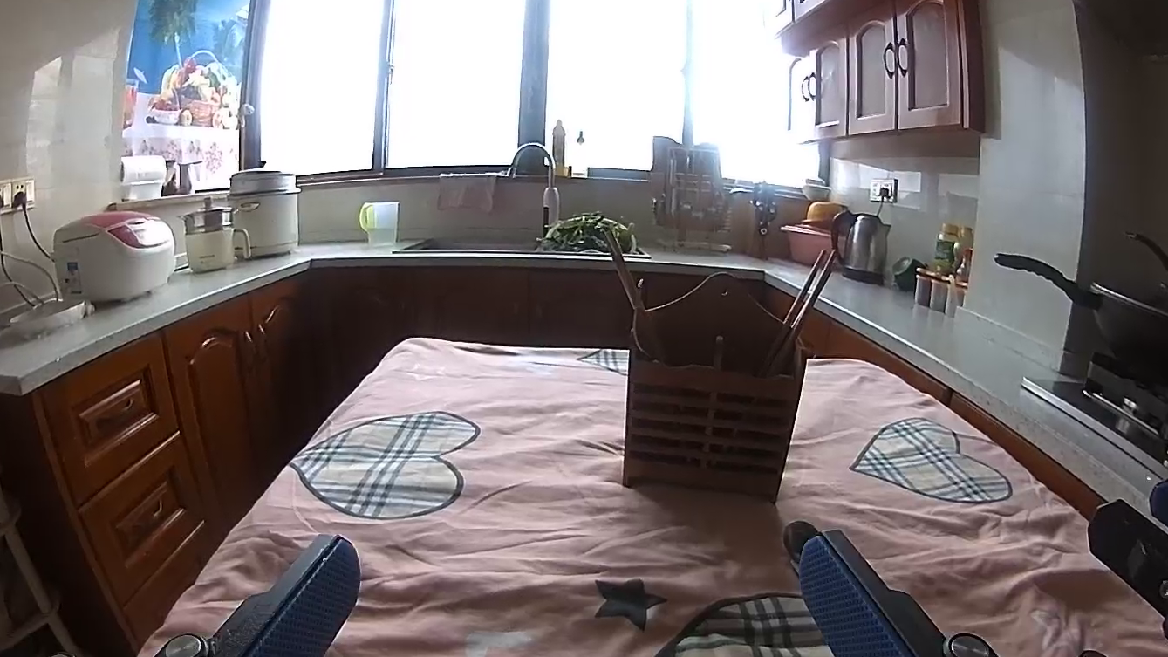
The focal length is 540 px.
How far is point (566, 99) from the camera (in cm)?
208.0
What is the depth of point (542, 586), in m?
0.33
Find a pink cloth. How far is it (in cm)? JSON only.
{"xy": [476, 605], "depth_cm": 31.4}
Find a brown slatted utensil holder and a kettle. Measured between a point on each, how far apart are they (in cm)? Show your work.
Brown slatted utensil holder: at (699, 424), depth ≈ 44.1 cm
Kettle: at (859, 235), depth ≈ 153.7 cm
Offset across the image ≈ 97.2 cm
Depth offset = 153.7 − 44.1 = 109.6 cm
Total distance = √(offset across the image² + depth offset²) = √(97.2² + 109.6²) = 146.5 cm
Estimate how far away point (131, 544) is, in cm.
76.3
